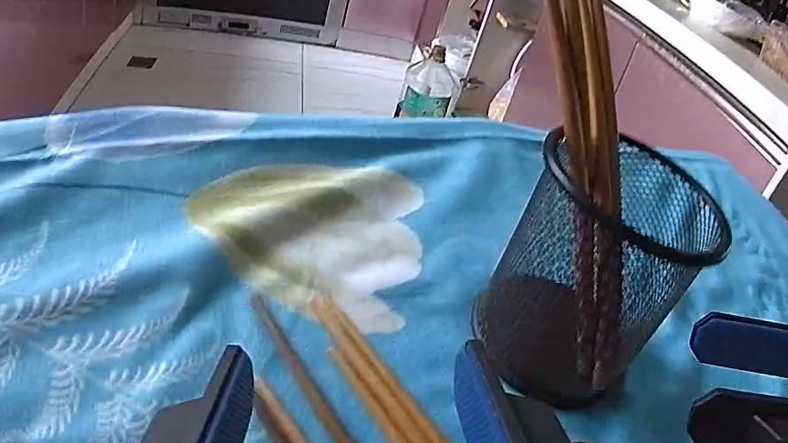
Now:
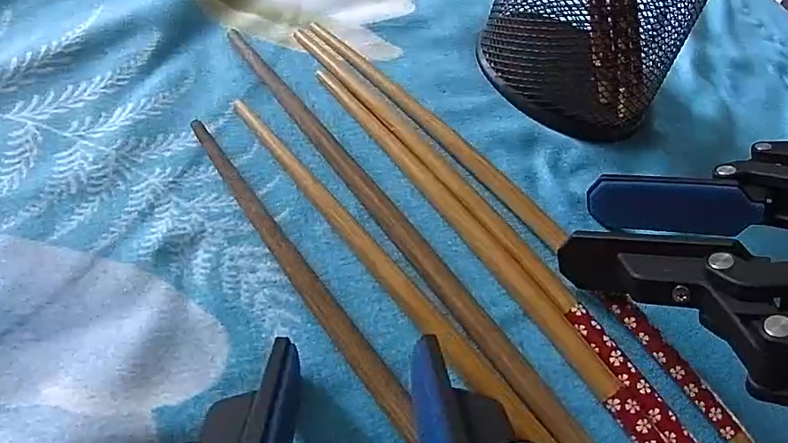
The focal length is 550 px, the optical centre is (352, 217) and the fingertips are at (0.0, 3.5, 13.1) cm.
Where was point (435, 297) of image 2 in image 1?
out of view
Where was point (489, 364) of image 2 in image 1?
out of view
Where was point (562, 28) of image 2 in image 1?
[554, 294]
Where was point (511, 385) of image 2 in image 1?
out of view
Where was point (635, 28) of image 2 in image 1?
[616, 313]
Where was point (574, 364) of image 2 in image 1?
out of view
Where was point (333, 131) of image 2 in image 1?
[338, 408]
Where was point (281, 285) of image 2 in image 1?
out of view
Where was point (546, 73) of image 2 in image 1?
[533, 348]
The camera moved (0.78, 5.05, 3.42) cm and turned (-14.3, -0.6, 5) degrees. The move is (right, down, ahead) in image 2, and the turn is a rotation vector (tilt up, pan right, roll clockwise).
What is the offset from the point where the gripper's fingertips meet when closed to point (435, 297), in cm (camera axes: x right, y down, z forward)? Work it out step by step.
Same point in image 1: out of view, so can't triangulate
Depth ≈ 14.8 cm
Right of the camera = (x - centre x) · depth / focal length = (435 - 352) · 14.8 / 550 = 2.2 cm
Down from the camera = (y - centre y) · depth / focal length = (297 - 217) · 14.8 / 550 = 2.2 cm
Offset = (right, down, depth) - fingertips = (2.2, 2.2, 14.8) - (0.0, 3.5, 13.1) = (2.2, -1.3, 1.7) cm
Between the fingers? no
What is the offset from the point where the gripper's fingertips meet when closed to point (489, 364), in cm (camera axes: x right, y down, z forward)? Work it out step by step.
Same point in image 1: out of view, so can't triangulate
Depth ≈ 13.6 cm
Right of the camera ≈ 3.6 cm
Down from the camera ≈ 3.8 cm
Offset = (right, down, depth) - fingertips = (3.6, 3.8, 13.6) - (0.0, 3.5, 13.1) = (3.6, 0.3, 0.5) cm
Between the fingers? maybe
